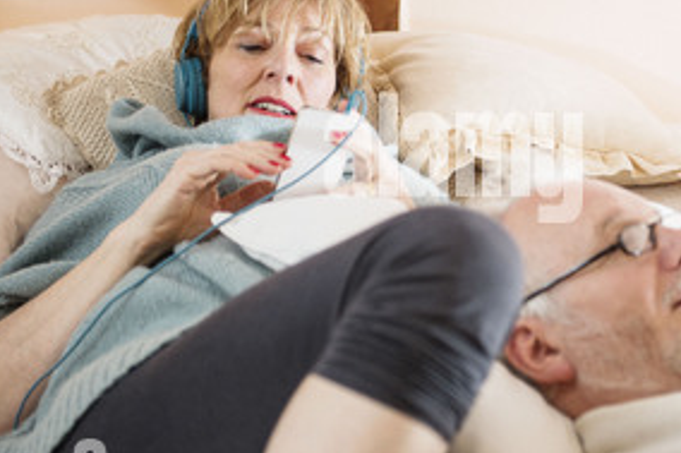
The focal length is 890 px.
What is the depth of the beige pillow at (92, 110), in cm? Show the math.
Opposite edges: (50, 119), (174, 78)
Physical size ≈ 20.6 cm
Apparent size = √((174 - 50)² + (119 - 78)²) = 131 px
Distance = focal length × physical size / apparent size = 890 × 20.6 / 131 = 140.0 cm
